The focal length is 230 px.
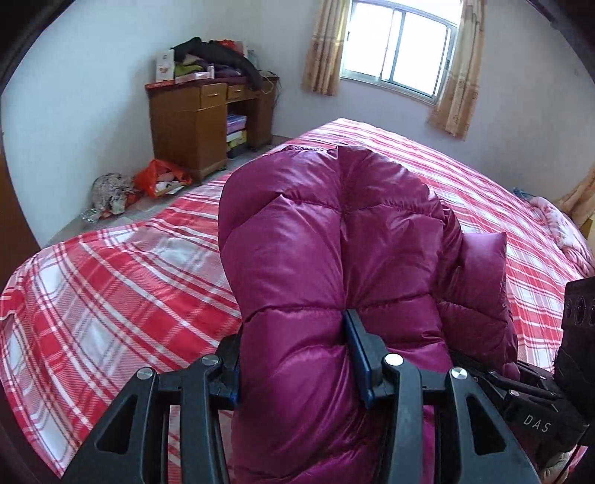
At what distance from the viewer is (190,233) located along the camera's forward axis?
0.929 feet

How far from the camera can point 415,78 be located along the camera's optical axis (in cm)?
145.5

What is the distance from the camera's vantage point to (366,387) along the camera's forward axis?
0.229 ft

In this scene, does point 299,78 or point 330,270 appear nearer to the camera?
point 330,270

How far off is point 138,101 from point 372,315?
194.6cm

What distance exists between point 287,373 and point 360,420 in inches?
1.48

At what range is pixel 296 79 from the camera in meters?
1.778

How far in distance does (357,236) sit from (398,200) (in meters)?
0.045

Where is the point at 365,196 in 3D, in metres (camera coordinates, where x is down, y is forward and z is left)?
(-0.037, 0.135, -0.041)

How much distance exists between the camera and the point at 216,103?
4.201 feet

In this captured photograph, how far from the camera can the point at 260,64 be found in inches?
68.60

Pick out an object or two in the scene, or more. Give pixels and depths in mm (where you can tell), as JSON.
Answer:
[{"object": "curtained window", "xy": [398, 48]}, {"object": "wooden desk", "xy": [201, 119], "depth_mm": 1241}, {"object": "red plaid bed", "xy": [112, 283], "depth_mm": 194}]

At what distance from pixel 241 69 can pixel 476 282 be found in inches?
79.21

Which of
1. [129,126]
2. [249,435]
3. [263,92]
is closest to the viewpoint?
[249,435]

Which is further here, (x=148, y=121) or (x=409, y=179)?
(x=148, y=121)

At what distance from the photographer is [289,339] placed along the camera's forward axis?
85 mm

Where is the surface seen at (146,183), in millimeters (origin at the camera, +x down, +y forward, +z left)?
(-498, 1282, 1054)

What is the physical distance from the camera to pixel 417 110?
160.1 centimetres
